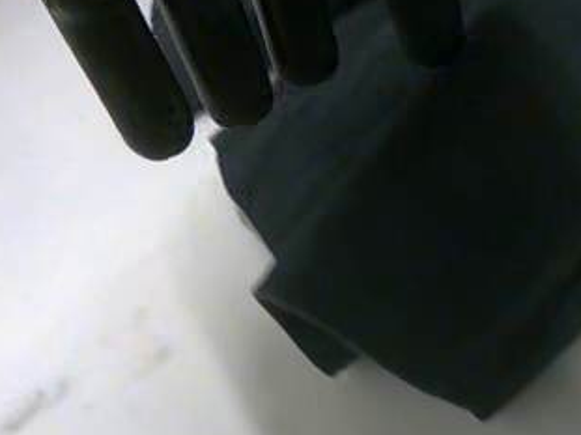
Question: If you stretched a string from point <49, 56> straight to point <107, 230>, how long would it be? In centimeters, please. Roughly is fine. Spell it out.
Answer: Twenty-four centimetres

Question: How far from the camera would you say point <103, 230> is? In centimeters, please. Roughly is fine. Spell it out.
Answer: Thirty-one centimetres

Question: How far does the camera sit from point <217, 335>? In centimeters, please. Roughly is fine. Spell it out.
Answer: Twenty-three centimetres

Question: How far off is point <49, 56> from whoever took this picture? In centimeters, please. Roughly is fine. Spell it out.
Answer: Fifty centimetres

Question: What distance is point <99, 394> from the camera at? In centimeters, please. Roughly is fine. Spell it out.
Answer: Twenty-four centimetres

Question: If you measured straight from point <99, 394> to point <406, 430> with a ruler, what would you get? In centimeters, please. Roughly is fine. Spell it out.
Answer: Eleven centimetres

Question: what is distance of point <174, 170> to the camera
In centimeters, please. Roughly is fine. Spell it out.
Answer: Thirty-one centimetres

